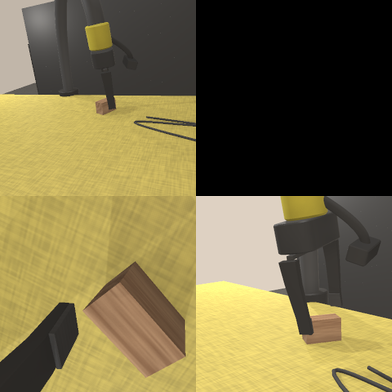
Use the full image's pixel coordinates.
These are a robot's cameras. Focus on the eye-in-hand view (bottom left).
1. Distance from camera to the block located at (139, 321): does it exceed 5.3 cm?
Yep.
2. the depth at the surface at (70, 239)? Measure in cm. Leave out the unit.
15.4
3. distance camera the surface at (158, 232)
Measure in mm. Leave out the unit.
126
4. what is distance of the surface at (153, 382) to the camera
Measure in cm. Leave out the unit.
18.4
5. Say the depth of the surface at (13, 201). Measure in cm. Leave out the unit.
15.7
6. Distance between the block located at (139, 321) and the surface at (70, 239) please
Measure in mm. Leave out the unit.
78
